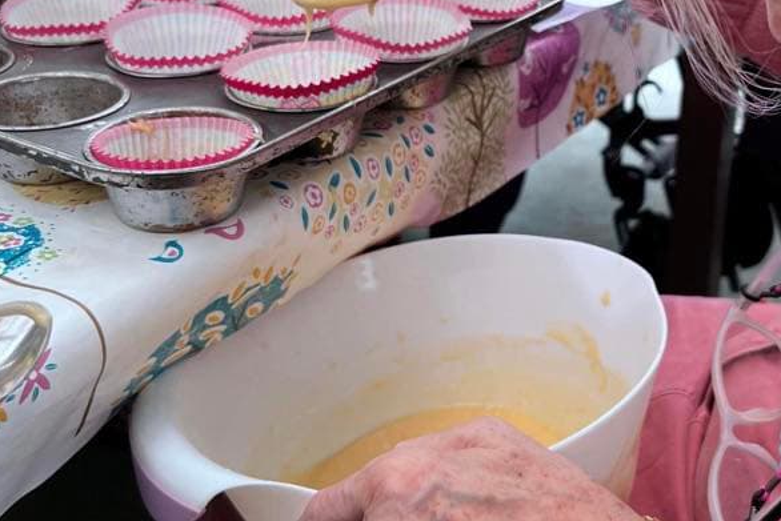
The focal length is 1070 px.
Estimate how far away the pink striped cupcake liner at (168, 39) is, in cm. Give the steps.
Edges: (104, 39), (250, 39)
Physical size ≈ 11.8 cm
Size in the image = 250 − 104 = 146 px
Distance = focal length × physical size / size in the image = 1070 × 11.8 / 146 = 86.5 cm
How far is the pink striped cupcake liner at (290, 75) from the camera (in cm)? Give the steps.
Edges: (220, 75), (380, 62)
Physical size ≈ 11.8 cm
Size in the image = √((380 − 220)² + (75 − 62)²) = 161 px
Distance = focal length × physical size / size in the image = 1070 × 11.8 / 161 = 78.4 cm
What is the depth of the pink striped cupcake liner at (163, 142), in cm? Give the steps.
Edges: (87, 148), (262, 136)
Physical size ≈ 11.9 cm
Size in the image = √((262 − 87)² + (148 − 136)²) = 175 px
Distance = focal length × physical size / size in the image = 1070 × 11.9 / 175 = 72.8 cm
